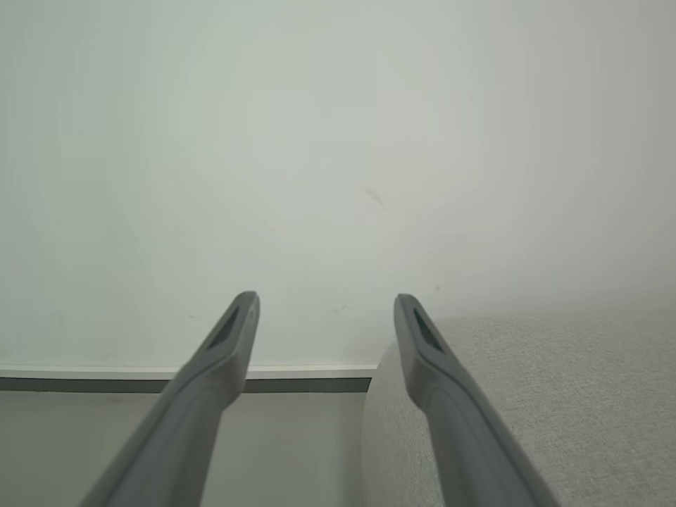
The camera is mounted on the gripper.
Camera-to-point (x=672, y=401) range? 25.0 cm.
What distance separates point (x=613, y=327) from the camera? 34.9 cm.
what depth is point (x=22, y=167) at 55.1 cm.
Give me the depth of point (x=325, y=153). 55.9 cm.
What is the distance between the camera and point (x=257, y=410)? 69.3 cm.
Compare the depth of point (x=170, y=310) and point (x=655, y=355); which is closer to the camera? Point (x=655, y=355).
